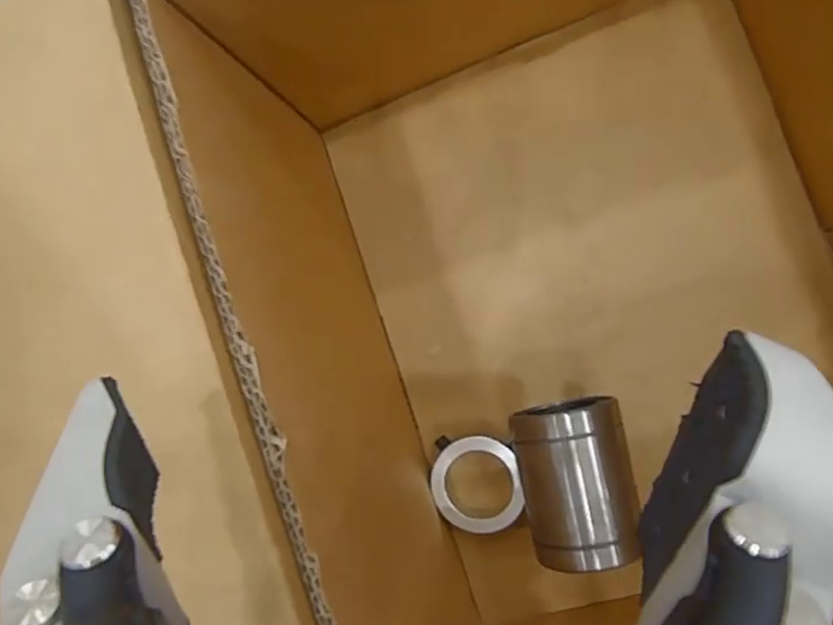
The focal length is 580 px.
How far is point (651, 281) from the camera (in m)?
0.281
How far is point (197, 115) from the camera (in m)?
0.185
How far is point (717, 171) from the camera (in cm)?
27.3
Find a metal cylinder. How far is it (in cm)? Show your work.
Pixel: (576, 489)
Endpoints: (561, 401), (595, 570)
Size in the image = √((595 - 561)² + (570 - 401)²) = 172 px
Real size ≈ 7.3 cm
Distance from the camera = focal length × real size / size in the image = 580 × 7.3 / 172 = 24.6 cm
